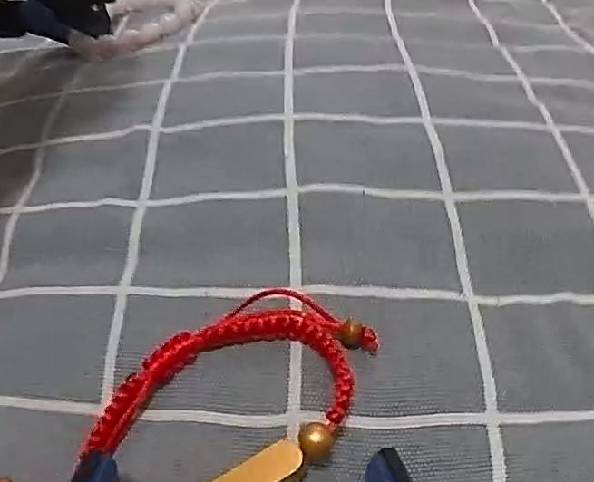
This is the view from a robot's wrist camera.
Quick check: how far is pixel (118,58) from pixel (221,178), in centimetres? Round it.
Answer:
Looks like 12 centimetres.
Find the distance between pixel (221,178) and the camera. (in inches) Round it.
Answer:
Pixel (221,178) sits about 7 inches away.
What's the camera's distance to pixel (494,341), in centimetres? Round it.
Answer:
I'd say 14 centimetres.
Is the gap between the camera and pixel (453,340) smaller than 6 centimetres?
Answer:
No
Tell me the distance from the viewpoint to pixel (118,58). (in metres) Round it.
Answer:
That's 0.25 metres.
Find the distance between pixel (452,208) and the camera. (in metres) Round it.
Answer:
I'd estimate 0.17 metres.
